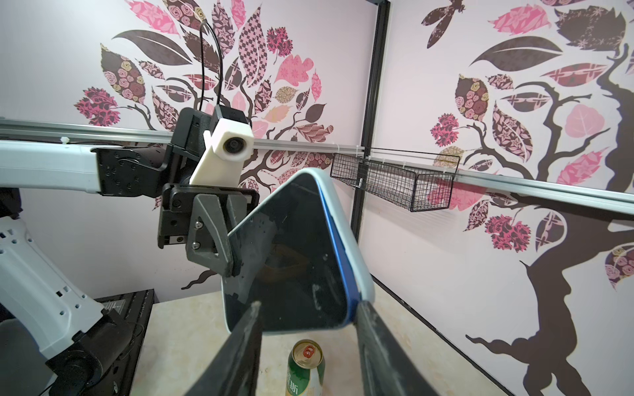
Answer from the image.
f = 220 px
Is it true that the phone at (x=300, y=270) is closer to the camera than the drink can at (x=307, y=363)?
yes
If this picture were rotated 90 degrees clockwise, which of the phone at (x=300, y=270) or the drink can at (x=307, y=363) would be further left?
the drink can
